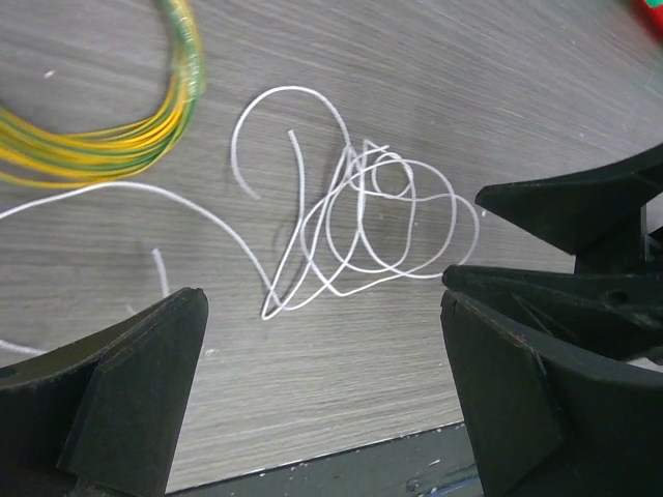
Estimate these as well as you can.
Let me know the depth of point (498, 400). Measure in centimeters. 10.0 cm.
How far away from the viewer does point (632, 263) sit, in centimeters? 21.5 cm.
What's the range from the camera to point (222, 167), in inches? 8.9 in.
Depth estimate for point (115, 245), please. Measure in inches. 7.9 in.
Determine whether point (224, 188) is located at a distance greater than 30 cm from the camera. No.
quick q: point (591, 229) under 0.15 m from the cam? No.
